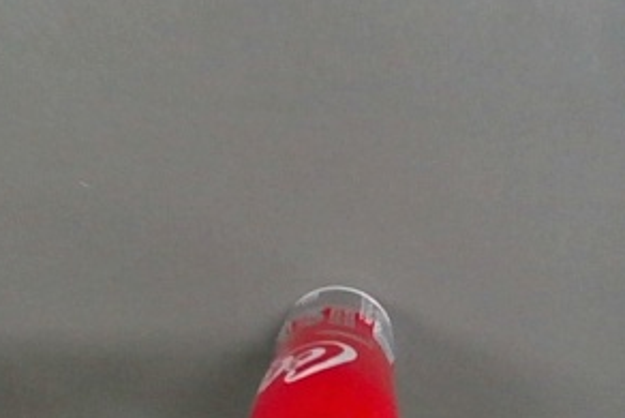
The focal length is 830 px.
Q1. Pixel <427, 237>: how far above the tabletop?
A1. 0 mm.

